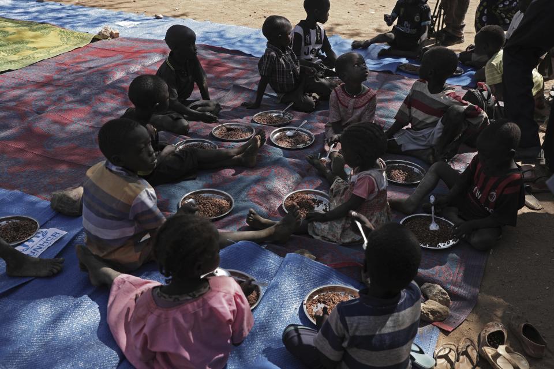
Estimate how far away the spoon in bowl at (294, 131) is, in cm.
469.3
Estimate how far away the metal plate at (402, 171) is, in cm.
418.8
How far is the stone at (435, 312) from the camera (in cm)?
273.8
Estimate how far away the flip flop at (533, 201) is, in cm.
382.2
